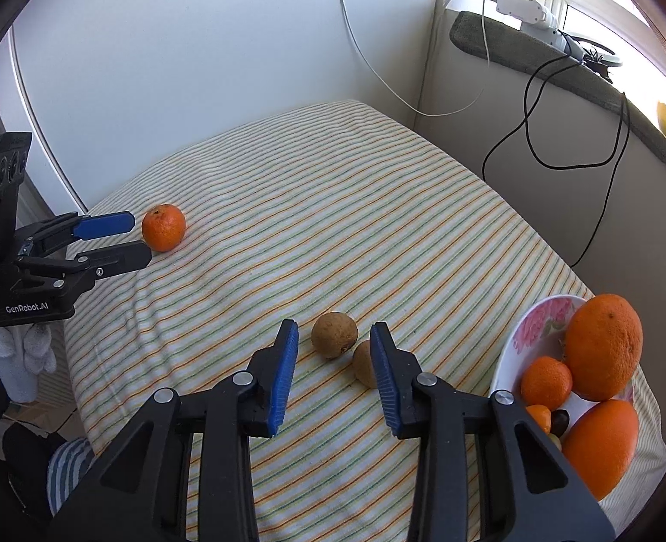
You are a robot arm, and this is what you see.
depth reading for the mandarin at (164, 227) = 17 centimeters
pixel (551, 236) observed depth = 34 centimeters
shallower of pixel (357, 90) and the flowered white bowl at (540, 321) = the flowered white bowl at (540, 321)
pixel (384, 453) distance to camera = 12 centimeters
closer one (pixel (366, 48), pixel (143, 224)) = pixel (143, 224)
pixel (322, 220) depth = 21 centimeters
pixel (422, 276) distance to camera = 18 centimeters
